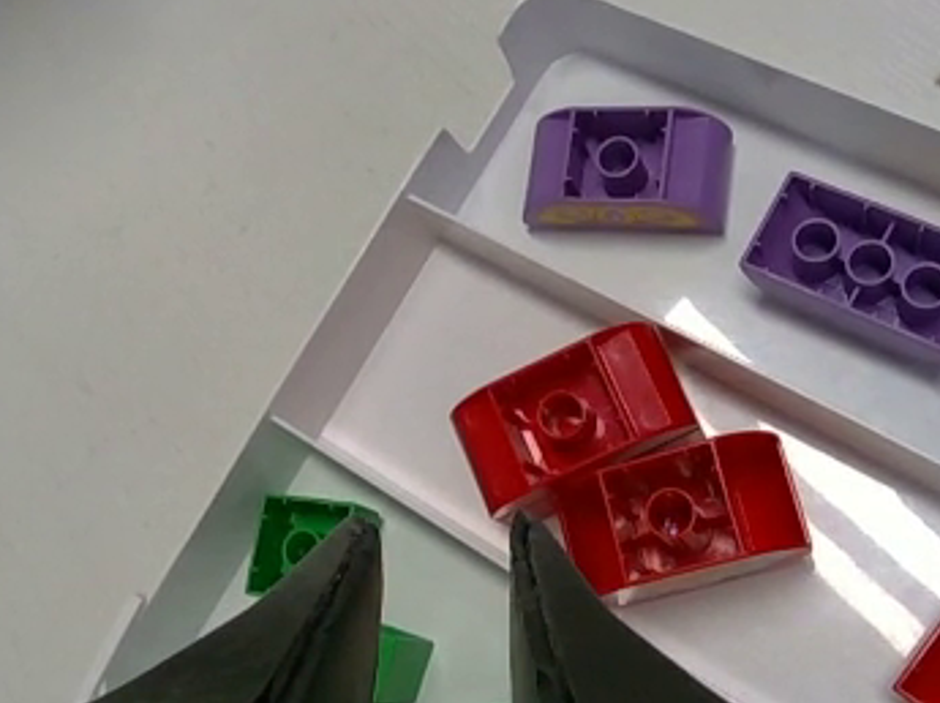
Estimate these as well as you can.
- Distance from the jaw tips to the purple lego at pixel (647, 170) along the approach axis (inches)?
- 7.4 in
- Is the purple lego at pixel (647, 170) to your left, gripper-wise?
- No
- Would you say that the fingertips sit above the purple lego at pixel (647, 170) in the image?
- No
